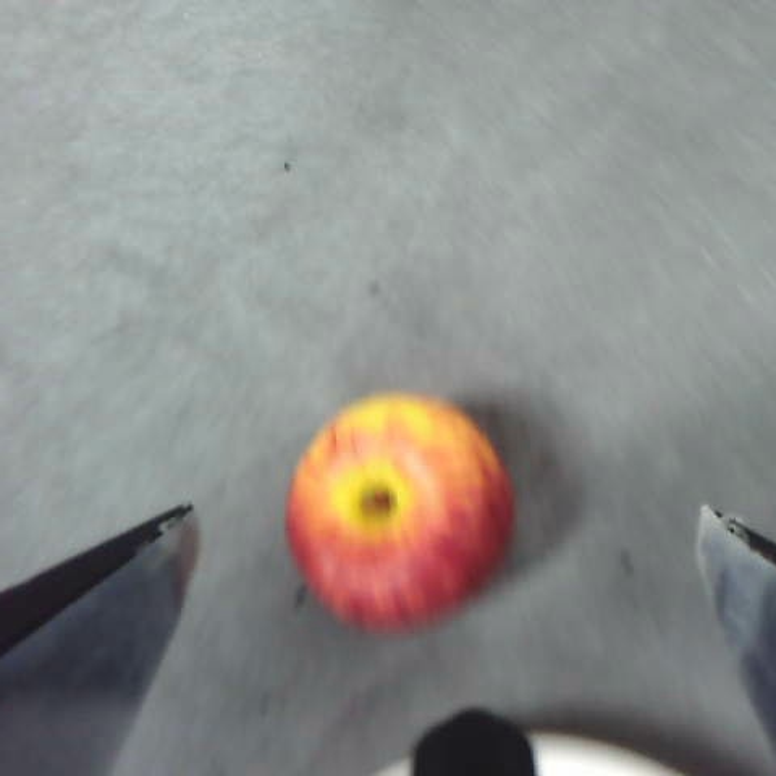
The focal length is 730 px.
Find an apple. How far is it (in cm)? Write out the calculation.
Position in the image: (400, 497)
Edges: (307, 582), (488, 438)
Apparent span = √((488 − 307)² + (582 − 438)²) = 231 px
Actual span ≈ 6.9 cm
Depth = focal length × actual span ÷ apparent span = 730 × 6.9 ÷ 231 = 21.8 cm
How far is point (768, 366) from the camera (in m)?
0.264
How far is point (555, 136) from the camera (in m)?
0.298
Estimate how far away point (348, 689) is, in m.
0.262
